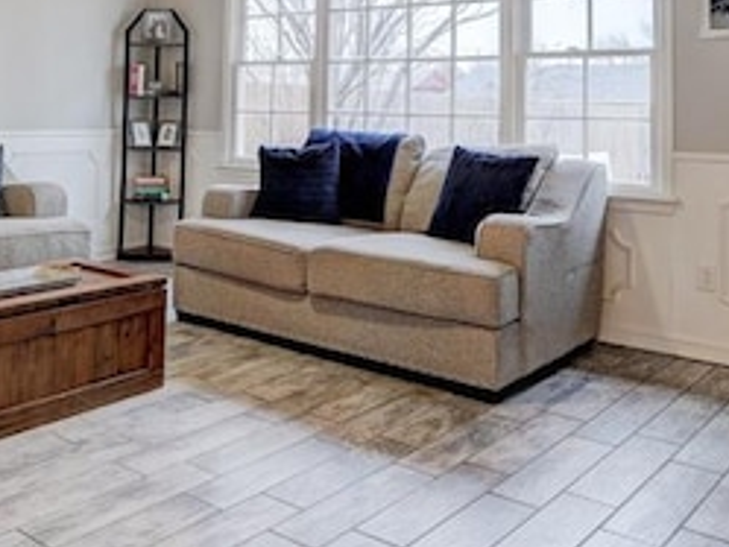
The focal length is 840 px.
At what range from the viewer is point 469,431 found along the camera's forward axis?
307 cm

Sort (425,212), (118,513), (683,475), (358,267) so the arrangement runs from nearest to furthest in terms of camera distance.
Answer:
(118,513), (683,475), (358,267), (425,212)

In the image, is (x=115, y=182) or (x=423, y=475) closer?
(x=423, y=475)

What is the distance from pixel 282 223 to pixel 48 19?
2.26m

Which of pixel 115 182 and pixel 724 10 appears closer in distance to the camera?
pixel 724 10

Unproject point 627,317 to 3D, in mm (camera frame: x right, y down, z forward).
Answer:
(1189, 169, 4218)

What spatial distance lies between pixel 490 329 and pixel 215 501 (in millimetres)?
1287

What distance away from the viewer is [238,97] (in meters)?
5.51

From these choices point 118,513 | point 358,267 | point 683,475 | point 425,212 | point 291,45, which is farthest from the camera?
point 291,45

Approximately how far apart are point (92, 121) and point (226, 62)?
1.01m

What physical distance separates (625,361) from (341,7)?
2.53m

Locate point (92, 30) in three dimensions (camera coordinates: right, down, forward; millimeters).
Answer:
(-1848, -1637, 5320)

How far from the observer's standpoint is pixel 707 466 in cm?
292

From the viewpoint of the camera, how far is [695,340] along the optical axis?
4089 millimetres

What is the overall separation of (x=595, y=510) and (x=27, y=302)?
182 centimetres

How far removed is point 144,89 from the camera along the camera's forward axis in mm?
5598

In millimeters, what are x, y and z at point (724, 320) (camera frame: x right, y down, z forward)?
(1530, 166, 4012)

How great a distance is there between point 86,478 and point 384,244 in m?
1.65

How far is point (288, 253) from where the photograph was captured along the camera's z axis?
3.76 m

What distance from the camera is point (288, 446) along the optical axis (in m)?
2.84

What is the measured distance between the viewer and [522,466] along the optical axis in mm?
2814

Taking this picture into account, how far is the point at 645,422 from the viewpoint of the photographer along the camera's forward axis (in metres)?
3.27

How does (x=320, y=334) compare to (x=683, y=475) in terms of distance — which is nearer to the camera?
(x=683, y=475)
